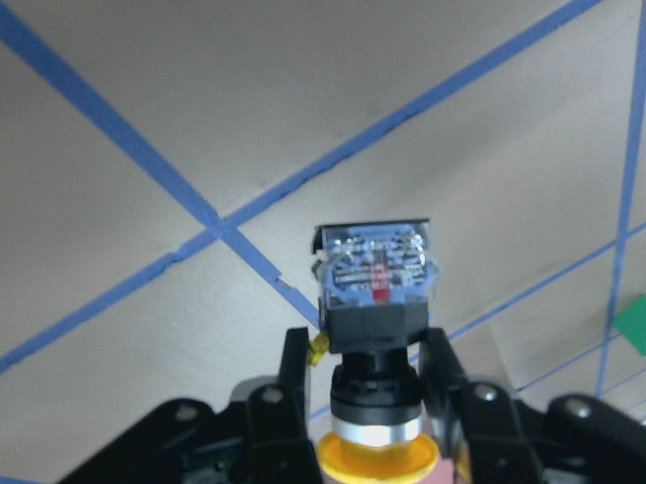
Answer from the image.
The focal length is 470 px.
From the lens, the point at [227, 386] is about 0.34 metres away.
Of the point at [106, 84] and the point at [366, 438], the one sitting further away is the point at [106, 84].
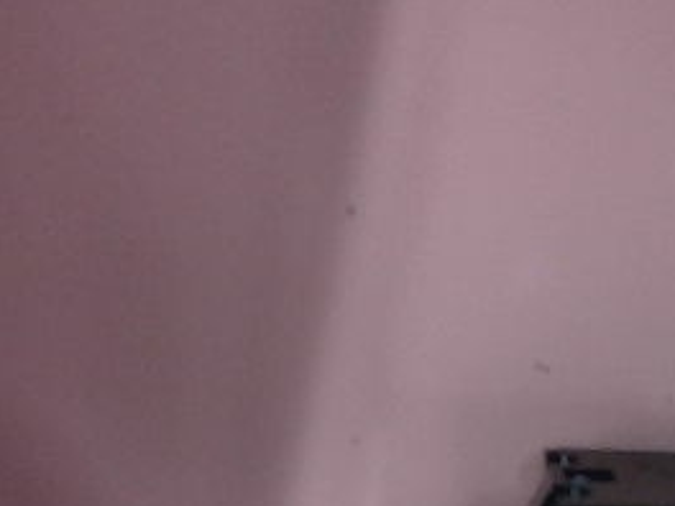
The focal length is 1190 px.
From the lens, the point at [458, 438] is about 0.16 metres away.
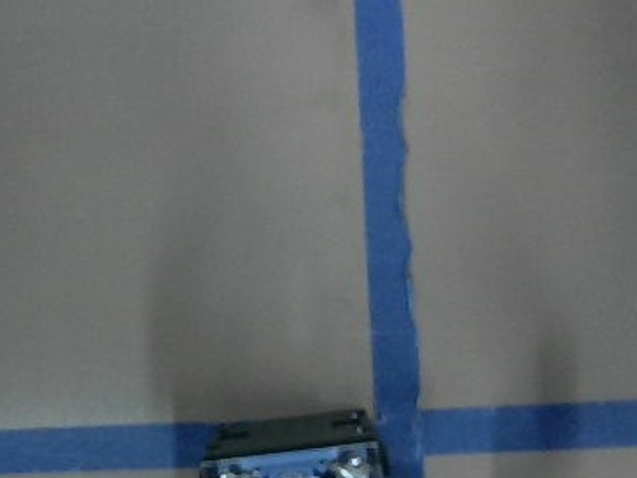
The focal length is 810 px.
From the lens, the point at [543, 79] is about 0.17 metres away.
